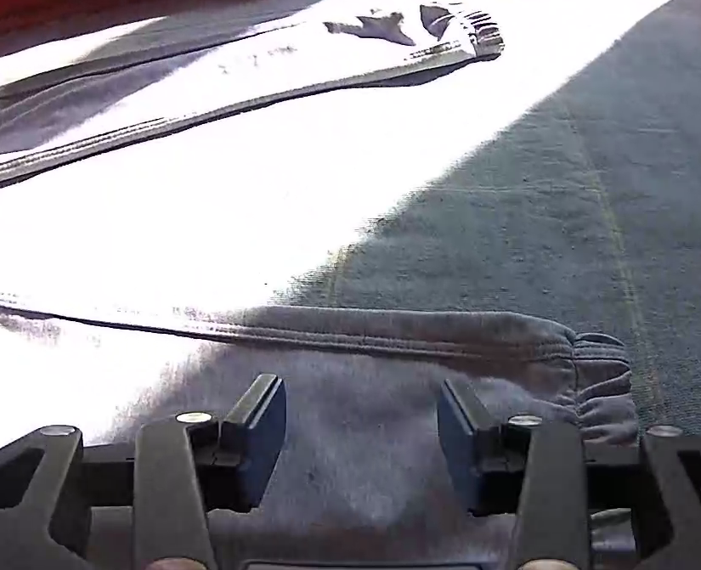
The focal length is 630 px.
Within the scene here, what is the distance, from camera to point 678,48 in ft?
1.69

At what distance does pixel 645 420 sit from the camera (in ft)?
0.82

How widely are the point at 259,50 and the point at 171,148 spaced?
157 millimetres

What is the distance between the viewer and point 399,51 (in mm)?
505

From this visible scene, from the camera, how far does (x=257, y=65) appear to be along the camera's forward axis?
1.719 ft

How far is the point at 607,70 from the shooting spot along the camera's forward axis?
48.2 cm

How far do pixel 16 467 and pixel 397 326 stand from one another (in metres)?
0.23

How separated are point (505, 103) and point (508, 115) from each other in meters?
0.02

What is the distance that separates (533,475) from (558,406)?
19.4 cm

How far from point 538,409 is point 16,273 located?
313 mm

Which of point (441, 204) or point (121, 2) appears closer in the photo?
point (441, 204)

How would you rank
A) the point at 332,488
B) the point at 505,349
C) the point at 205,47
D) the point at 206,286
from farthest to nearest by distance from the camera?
the point at 205,47 → the point at 206,286 → the point at 505,349 → the point at 332,488

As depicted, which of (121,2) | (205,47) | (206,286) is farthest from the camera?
(121,2)

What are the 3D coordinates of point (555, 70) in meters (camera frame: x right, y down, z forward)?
(0.172, -0.179, 0.488)

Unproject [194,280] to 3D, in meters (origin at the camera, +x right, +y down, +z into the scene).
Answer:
(-0.085, -0.002, 0.337)

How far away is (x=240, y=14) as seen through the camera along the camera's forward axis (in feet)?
2.15

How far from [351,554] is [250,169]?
26.7 centimetres

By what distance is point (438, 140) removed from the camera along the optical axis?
417 millimetres

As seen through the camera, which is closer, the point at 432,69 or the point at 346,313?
the point at 346,313

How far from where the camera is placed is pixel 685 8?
600mm

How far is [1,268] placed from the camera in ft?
1.20

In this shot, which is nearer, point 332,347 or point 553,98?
point 332,347

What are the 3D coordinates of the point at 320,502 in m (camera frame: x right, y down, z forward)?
(-0.012, 0.086, 0.239)
